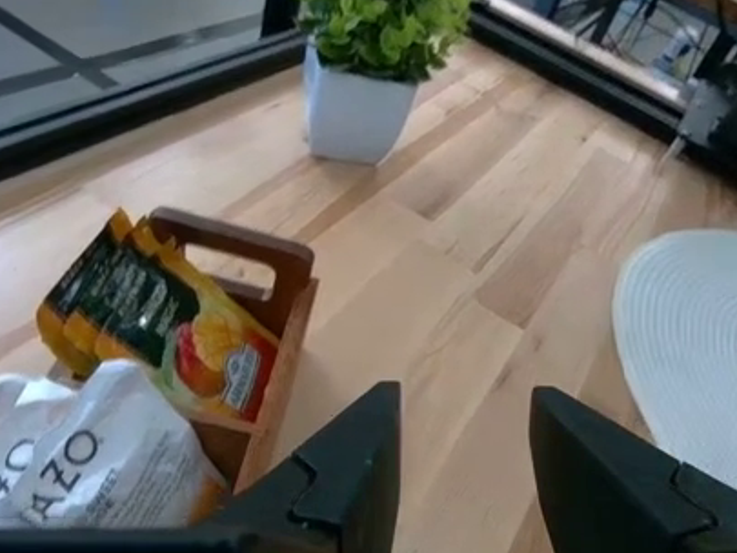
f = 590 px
> Where does the tray near (235,290) sit, left or right, with respect to the gripper? Reply in plain English.
Pretty sure it's left.
> tcp to the tray near (235,290) along the approach axis, how far
Reply in plain English.
15.8 centimeters in the pointing direction.
